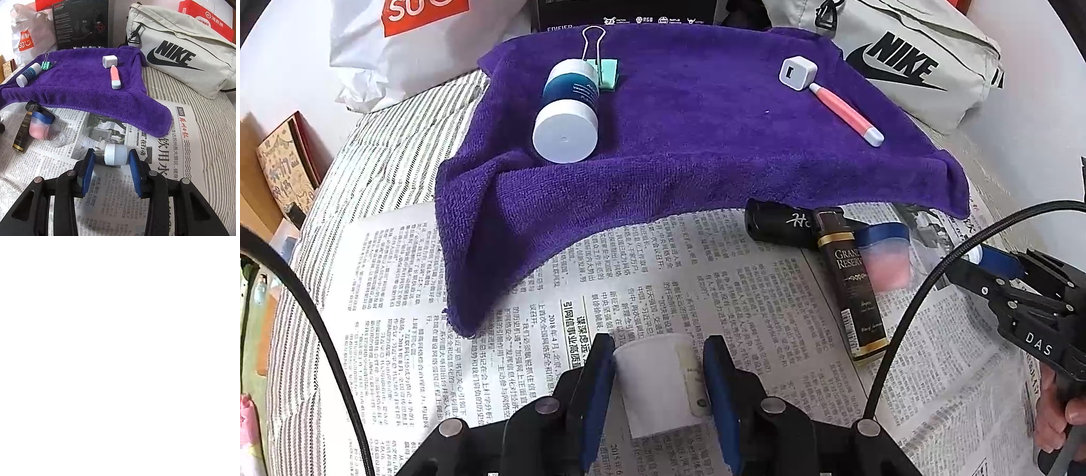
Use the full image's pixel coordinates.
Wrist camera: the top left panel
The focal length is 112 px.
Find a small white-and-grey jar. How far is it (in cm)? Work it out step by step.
Location: (116, 154)
Edge pixels: (103, 154), (128, 154)
Size in the image = 128 − 103 = 25 px
Actual size ≈ 2.5 cm
Distance from the camera = focal length × actual size / size in the image = 112 × 2.5 / 25 = 11.2 cm
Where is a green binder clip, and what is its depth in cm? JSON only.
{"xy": [47, 65], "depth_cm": 25.2}
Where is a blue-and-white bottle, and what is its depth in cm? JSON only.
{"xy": [28, 74], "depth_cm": 20.5}
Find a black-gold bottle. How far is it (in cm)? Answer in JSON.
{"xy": [23, 130], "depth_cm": 12.5}
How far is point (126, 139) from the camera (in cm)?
13.9
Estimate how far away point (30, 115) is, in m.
0.14
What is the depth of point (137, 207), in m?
0.09
